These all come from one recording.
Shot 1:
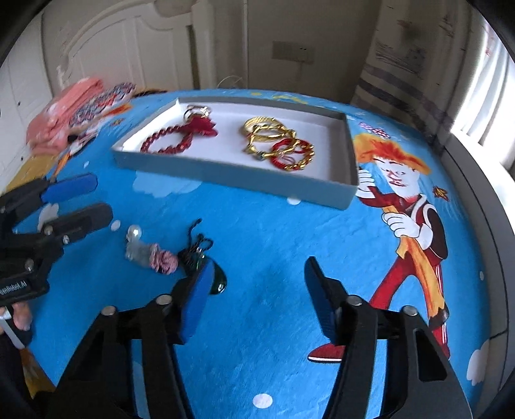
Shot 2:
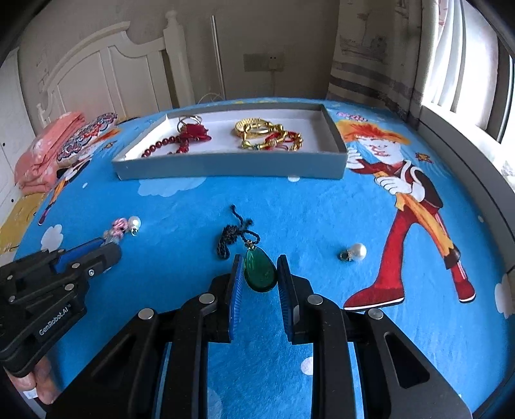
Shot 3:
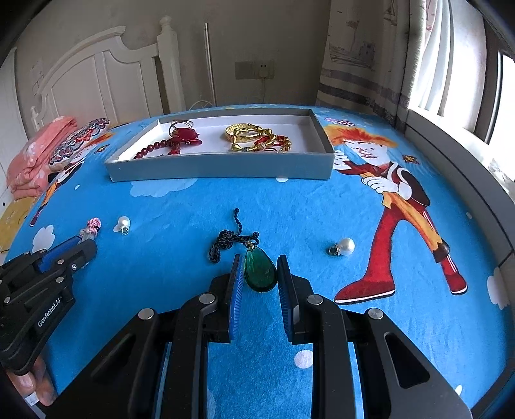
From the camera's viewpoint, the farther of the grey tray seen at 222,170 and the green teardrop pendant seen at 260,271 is the grey tray.
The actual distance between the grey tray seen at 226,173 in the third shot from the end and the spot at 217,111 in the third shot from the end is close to 18.5 centimetres.
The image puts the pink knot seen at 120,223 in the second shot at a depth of 16.3 centimetres.
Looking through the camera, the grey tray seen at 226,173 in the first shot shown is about 18.0 centimetres away.
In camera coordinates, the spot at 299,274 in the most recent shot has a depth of 13.3 centimetres.
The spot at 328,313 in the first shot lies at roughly 7.4 centimetres from the camera.
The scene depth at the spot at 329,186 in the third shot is 20.1 centimetres.
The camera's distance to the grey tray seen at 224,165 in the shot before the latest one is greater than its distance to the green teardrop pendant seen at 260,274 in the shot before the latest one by 7.9 centimetres.
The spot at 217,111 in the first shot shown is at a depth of 30.0 centimetres.
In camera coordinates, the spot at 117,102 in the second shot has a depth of 78.6 centimetres.
